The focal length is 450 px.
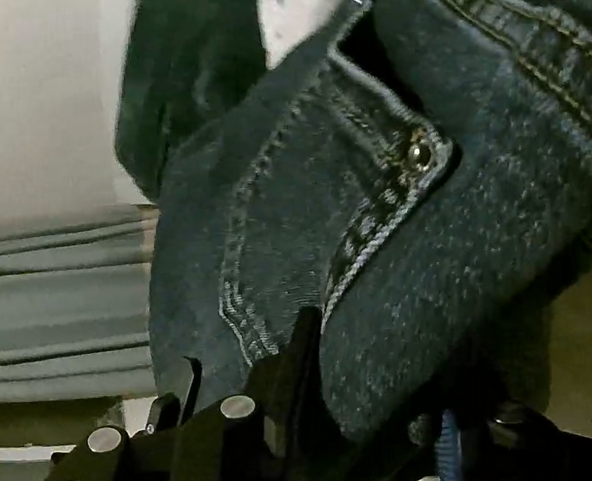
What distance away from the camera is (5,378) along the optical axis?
4.190 feet

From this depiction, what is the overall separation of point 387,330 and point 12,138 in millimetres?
1867

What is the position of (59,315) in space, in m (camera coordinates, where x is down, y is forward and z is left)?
(0.294, 1.516, 0.908)

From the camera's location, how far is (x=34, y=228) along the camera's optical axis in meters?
1.78

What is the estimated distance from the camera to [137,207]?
1.93m

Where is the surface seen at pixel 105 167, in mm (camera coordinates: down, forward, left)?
(-289, 1743, 809)

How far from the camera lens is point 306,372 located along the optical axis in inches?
3.77

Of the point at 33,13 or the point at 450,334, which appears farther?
the point at 33,13

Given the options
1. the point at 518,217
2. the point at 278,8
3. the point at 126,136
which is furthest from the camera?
the point at 126,136

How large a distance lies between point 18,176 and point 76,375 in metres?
0.86

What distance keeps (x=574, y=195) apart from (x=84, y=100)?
1757mm

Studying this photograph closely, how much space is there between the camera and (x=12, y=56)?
4.196ft

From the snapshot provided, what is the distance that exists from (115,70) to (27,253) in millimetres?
844

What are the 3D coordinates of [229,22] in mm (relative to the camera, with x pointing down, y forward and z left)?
(-453, 856, 152)

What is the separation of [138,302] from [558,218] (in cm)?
171.0

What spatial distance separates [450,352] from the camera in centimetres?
8.5

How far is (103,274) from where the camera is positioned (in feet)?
5.58

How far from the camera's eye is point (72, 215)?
6.049ft

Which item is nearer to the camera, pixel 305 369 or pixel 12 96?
pixel 305 369

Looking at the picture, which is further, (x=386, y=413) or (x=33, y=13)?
(x=33, y=13)

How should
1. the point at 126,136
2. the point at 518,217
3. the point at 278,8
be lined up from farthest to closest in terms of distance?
the point at 126,136 > the point at 278,8 > the point at 518,217

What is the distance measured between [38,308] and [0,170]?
0.59 m

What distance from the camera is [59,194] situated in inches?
68.88
